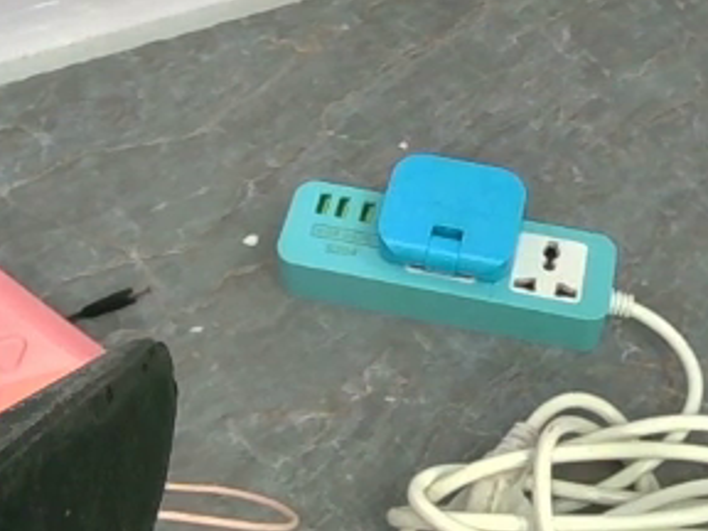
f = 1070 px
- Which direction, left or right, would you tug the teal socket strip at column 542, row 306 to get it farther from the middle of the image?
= right
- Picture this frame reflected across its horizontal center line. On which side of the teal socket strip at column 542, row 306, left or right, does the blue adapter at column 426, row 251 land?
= left
